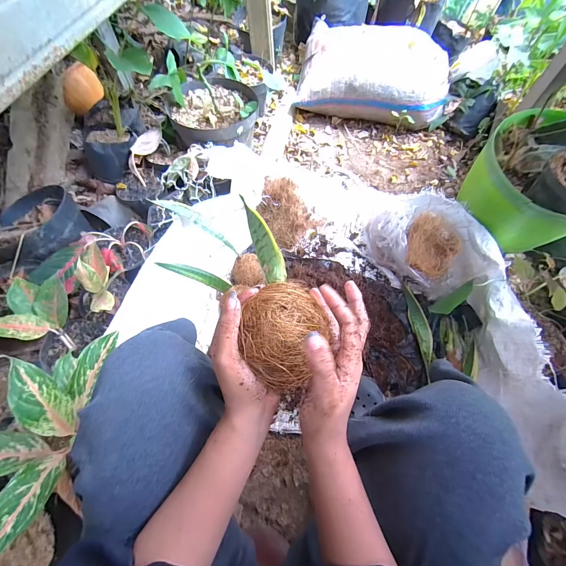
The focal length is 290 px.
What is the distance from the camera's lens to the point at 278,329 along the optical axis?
0.838ft

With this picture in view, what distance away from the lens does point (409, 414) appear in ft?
1.03

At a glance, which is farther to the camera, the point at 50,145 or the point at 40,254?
the point at 50,145

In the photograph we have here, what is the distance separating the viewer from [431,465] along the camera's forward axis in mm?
275

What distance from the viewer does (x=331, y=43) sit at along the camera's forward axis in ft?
3.59

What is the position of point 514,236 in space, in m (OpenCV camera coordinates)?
(0.663, -0.132, 0.834)

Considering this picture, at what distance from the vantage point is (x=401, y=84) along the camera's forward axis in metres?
1.07

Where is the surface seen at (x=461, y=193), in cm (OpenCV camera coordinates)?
(56.9, -28.5, 93.0)

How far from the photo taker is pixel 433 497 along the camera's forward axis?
0.881ft

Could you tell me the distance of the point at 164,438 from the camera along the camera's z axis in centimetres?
28.3

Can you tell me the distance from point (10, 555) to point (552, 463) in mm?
981

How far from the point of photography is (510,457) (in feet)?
0.84

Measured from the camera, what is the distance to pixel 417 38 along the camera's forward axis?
3.645ft

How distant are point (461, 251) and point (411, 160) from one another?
18.14 inches

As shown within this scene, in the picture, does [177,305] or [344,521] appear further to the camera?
[177,305]

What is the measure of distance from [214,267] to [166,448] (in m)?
0.57

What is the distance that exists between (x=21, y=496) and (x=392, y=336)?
785 mm

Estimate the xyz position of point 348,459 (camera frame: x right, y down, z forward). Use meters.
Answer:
(0.060, 0.161, 0.266)

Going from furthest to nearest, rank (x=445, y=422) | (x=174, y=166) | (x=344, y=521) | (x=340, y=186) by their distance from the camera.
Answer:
(x=340, y=186)
(x=174, y=166)
(x=445, y=422)
(x=344, y=521)

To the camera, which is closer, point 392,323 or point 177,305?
point 177,305

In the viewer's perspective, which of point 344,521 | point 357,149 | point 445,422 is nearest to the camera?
point 344,521

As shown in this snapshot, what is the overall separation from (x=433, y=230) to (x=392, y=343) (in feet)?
1.05

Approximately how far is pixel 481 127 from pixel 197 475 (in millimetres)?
1389
